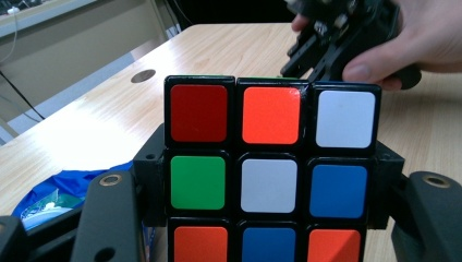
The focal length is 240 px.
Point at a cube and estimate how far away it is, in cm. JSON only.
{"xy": [269, 176], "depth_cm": 7.0}
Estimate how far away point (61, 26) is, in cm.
127.4
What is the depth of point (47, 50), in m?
1.256
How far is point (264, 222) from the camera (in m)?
0.071
